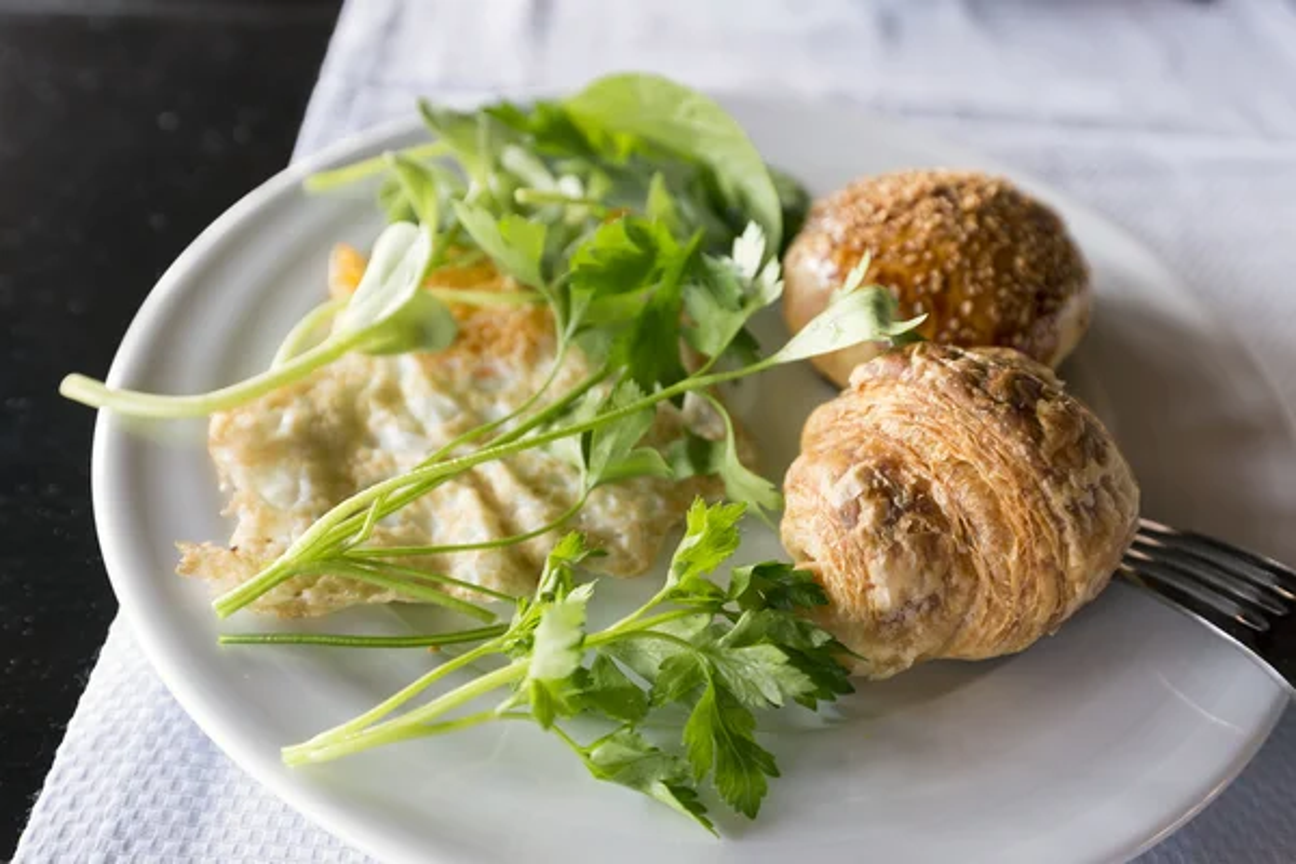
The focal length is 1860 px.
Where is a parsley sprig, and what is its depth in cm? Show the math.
Position in the image: (638, 675)
Edges: (284, 752), (837, 644)
Apparent size = √((837 − 284)² + (752 − 644)²) = 563 px
Real size ≈ 10.9 cm
Depth = focal length × real size / apparent size = 1860 × 10.9 / 563 = 36.0 cm
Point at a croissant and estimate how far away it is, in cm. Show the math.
Position in the image: (955, 508)
Edges: (791, 551), (1124, 461)
Apparent size = √((1124 − 791)² + (551 − 461)²) = 345 px
Real size ≈ 7.1 cm
Depth = focal length × real size / apparent size = 1860 × 7.1 / 345 = 38.3 cm
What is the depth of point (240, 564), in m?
0.389
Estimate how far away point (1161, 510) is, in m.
0.434
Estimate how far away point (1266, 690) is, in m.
0.386
